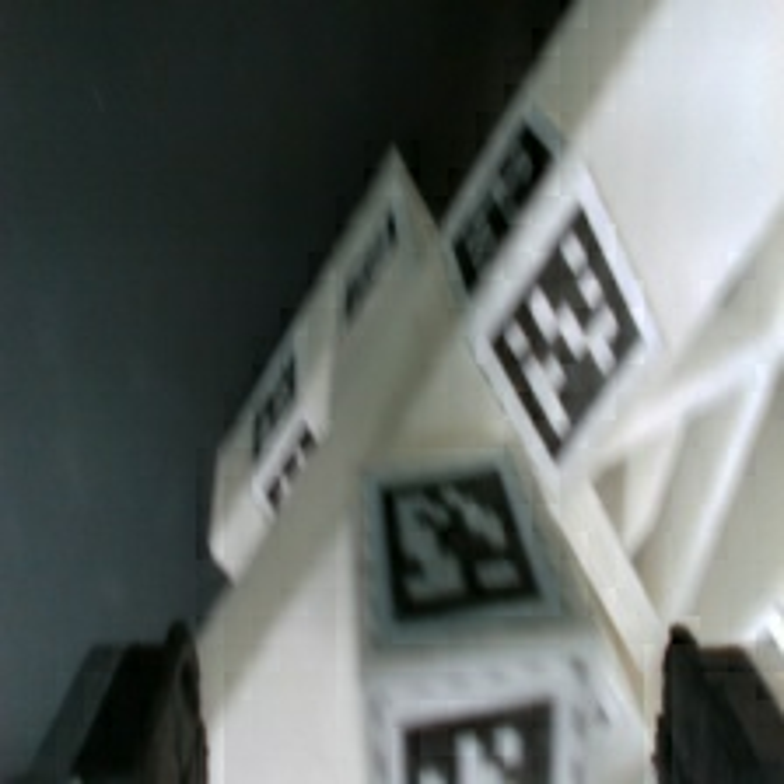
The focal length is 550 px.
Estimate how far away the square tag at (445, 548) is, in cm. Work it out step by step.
True size ≈ 2.4 cm
Opposite edges: (368, 563), (533, 532)
Apparent size = √((533 - 368)² + (563 - 532)²) = 168 px
Distance = focal length × true size / apparent size = 550 × 2.4 / 168 = 7.9 cm
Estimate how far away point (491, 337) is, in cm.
9.6
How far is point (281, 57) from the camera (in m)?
0.175
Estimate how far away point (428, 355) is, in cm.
10.2
